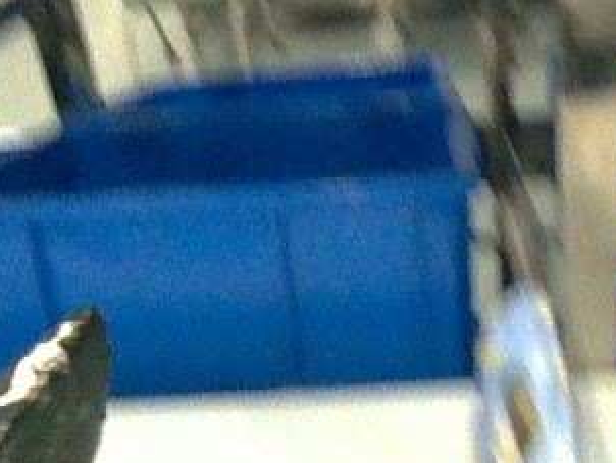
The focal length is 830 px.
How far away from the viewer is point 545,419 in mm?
316

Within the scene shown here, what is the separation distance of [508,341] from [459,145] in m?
0.315

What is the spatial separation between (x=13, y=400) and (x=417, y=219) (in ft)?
1.676

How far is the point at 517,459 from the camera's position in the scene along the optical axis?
0.328m

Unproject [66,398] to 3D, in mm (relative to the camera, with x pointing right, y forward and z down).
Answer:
(-25, 88, 17)

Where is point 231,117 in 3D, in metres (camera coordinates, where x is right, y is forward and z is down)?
(-0.086, 0.941, -0.133)

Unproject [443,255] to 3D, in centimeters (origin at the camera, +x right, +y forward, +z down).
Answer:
(9.9, 59.3, 1.7)

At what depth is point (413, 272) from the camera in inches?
23.59

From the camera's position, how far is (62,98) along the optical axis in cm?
126.6

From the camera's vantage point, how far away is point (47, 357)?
0.291 ft

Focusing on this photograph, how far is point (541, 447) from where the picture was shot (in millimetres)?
310

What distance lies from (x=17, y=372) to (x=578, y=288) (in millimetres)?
477

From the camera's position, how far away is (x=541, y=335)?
346mm

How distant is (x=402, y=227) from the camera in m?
0.586

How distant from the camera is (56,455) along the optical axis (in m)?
0.088
